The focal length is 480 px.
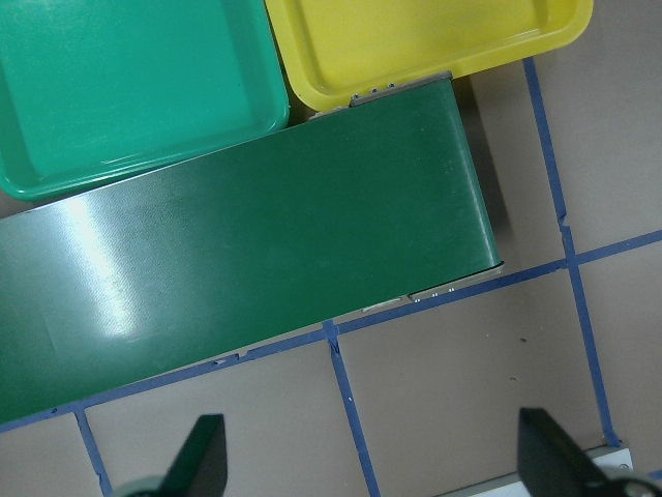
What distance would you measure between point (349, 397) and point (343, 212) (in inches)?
7.57

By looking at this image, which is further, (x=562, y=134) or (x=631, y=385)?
(x=631, y=385)

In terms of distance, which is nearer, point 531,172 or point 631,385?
point 531,172

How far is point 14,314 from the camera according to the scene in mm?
365

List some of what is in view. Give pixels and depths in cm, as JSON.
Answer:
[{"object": "green tray", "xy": [133, 92], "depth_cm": 41.6}]

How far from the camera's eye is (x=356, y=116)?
1.183 ft

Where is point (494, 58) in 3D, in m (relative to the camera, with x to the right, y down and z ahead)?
(0.135, -0.159, 0.401)

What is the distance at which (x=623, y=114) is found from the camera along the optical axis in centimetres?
44.2

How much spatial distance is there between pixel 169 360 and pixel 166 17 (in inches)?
11.34

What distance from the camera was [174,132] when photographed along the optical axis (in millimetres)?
421

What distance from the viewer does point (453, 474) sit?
474mm

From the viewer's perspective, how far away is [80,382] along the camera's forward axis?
0.370 m

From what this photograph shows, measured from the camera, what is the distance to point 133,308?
1.205 ft

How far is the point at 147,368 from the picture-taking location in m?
0.372

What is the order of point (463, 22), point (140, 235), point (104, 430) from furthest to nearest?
point (104, 430) > point (463, 22) > point (140, 235)

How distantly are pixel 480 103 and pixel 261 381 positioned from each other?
32.6 cm

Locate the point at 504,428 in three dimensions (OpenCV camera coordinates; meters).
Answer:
(0.167, 0.176, 0.471)

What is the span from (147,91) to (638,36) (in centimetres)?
44.3
